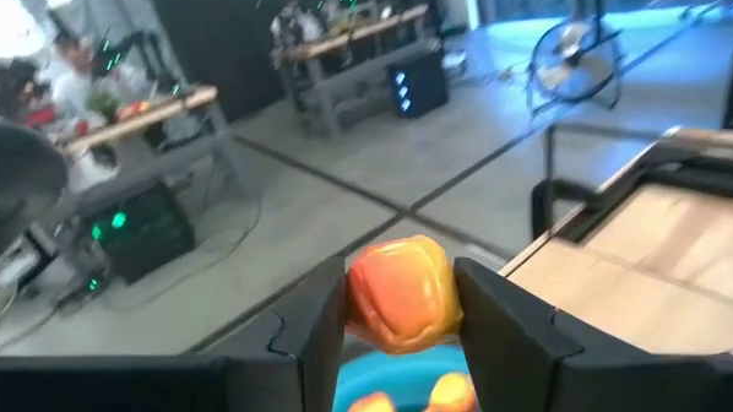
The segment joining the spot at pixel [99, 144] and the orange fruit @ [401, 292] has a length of 3.0 m.
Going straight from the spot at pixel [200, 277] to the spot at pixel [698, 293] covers 2.3 m.
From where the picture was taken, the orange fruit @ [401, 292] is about 0.1 m away.
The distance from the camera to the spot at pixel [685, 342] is 0.3 m.
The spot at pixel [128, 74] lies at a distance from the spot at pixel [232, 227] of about 1.4 m.
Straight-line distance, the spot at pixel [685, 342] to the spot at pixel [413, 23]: 3.8 m.
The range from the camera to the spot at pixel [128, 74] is 2.9 m.
